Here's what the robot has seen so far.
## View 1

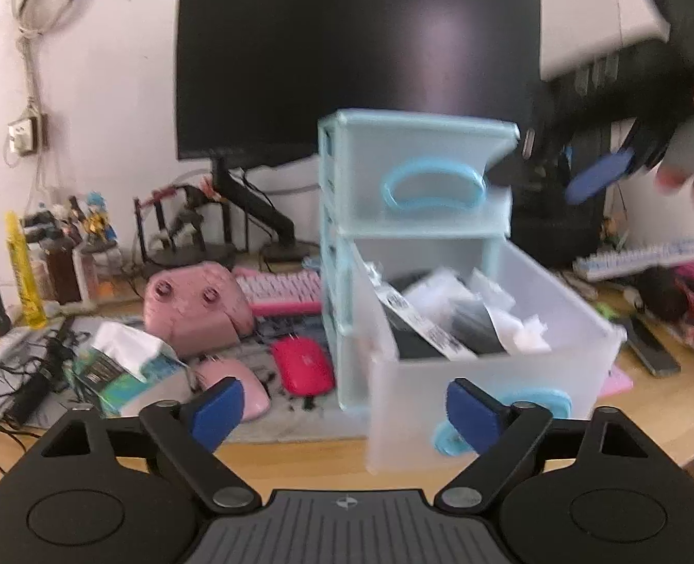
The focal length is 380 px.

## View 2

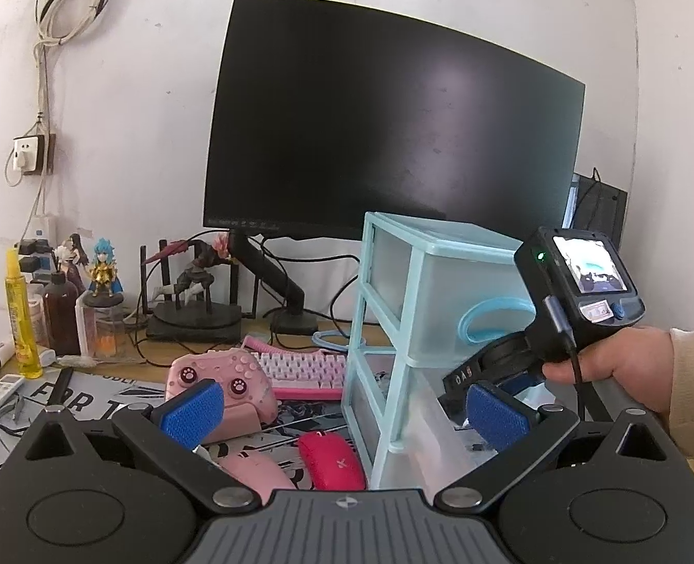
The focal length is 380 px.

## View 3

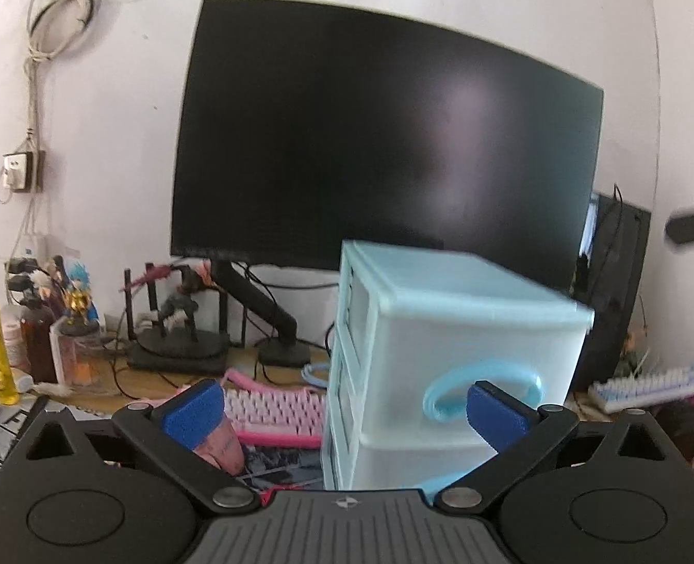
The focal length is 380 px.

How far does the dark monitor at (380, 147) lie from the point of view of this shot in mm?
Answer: 433 mm
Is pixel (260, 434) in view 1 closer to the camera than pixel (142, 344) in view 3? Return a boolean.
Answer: True
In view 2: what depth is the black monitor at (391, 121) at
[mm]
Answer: 487 mm
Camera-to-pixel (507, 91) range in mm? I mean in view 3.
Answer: 424 mm
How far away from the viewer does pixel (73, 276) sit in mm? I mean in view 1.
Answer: 559 mm
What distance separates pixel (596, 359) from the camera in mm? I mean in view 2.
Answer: 181 mm
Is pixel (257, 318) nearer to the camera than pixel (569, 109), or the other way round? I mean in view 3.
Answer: Pixel (569, 109)
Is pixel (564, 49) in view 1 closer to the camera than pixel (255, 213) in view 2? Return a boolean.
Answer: False
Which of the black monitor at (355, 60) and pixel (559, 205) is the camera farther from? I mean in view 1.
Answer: Pixel (559, 205)
